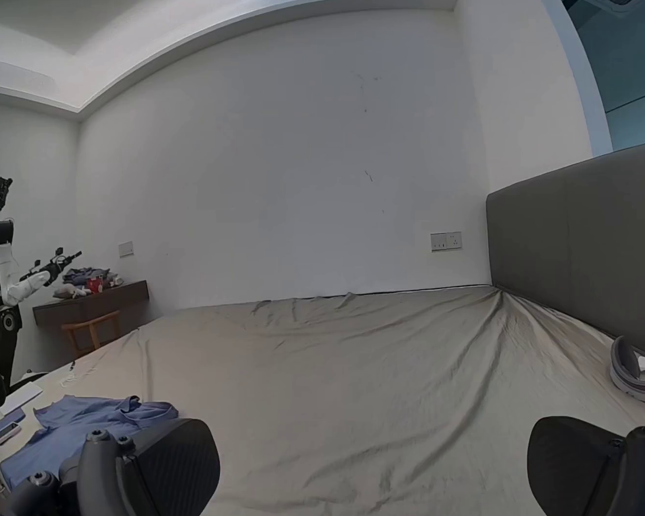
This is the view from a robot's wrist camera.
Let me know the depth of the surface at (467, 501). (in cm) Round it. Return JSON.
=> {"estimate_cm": 20}
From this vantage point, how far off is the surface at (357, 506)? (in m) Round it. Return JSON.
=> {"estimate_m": 0.24}
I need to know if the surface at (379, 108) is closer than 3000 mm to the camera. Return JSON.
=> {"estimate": true}
